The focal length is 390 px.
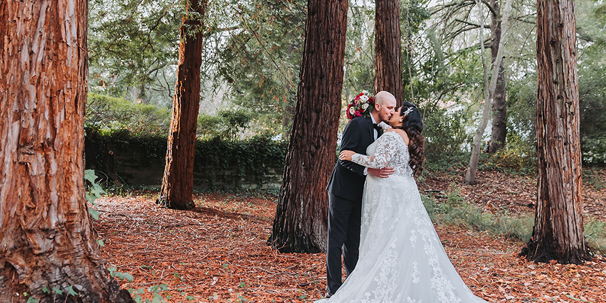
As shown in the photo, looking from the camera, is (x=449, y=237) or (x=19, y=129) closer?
(x=19, y=129)

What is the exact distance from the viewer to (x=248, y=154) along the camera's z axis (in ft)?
42.3

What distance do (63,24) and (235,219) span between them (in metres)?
5.86

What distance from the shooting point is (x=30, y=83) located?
2.22 metres

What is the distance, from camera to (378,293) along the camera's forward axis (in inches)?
122

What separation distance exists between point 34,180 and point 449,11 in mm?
15653

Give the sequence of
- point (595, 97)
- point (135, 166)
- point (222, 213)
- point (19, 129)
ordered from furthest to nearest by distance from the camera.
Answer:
point (595, 97), point (135, 166), point (222, 213), point (19, 129)

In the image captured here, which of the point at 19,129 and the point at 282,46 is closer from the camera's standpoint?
the point at 19,129

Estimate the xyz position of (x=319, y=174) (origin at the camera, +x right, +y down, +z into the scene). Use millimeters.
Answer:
(207, 301, 5035)

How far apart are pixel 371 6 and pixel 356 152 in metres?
8.31

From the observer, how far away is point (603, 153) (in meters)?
13.1

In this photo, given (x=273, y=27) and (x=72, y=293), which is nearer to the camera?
(x=72, y=293)

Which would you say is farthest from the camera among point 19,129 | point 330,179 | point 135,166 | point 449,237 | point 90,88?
point 90,88

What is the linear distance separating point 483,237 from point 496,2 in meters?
11.3

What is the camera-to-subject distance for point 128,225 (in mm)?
6148

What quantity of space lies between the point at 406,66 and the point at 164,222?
10.8 meters

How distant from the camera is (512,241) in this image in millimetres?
6848

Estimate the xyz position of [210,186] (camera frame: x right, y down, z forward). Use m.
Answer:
(-2.87, 1.10, 12.11)

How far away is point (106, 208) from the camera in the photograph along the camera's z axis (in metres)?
7.14

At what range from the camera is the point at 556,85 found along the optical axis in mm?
4973

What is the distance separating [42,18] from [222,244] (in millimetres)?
3871

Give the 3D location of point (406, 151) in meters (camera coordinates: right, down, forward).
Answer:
(0.92, 0.00, 3.45)

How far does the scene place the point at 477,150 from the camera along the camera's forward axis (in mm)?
12539
